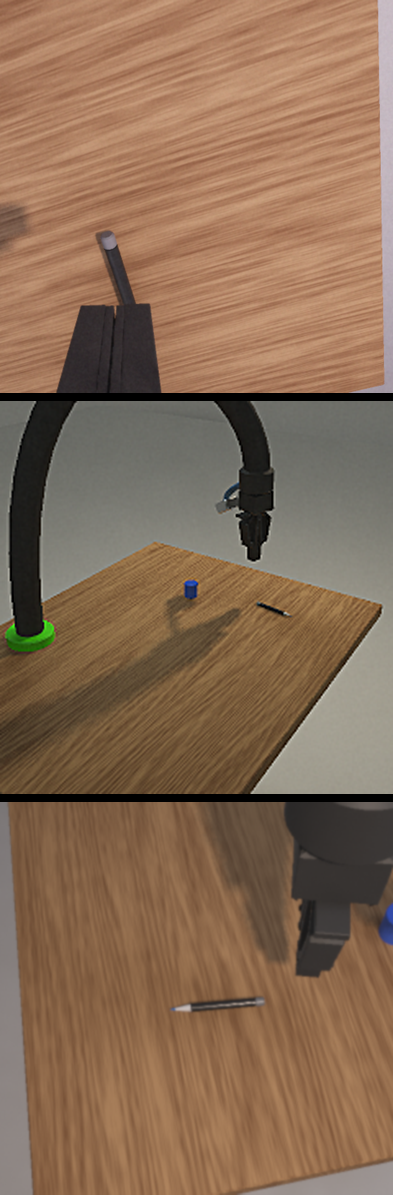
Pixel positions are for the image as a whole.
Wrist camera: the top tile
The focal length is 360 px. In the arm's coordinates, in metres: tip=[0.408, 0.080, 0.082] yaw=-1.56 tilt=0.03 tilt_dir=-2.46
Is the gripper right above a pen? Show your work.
Pen: at (117, 267)
Going straight down, the gripper lands at: (122, 185)
Gap right in the picture ≈ -0.006 m
Gap up in the picture ≈ -0.050 m
Picture right, in the arm's axes = (cos(yaw), sin(yaw)) = (cos(-1.56), sin(-1.56)) = (0.011, -1.000)
Picture up, in the arm's axes = (-sin(yaw), cos(yaw)) = (1.000, 0.011)
Move = gap right * picture right + gap up * picture up = -0.006 * (0.011, -1.000) + (-0.050) * (1.000, 0.011) = (-0.050, 0.005) m
Goal = tip + move = (0.408, 0.080) + (-0.050, 0.005) = (0.358, 0.085) m
Distance to move = sqrt((-0.050)^2 + 0.005^2) = 0.050 m
Lined up (within 0.02 m)? 0.050 >= 0.02, so no
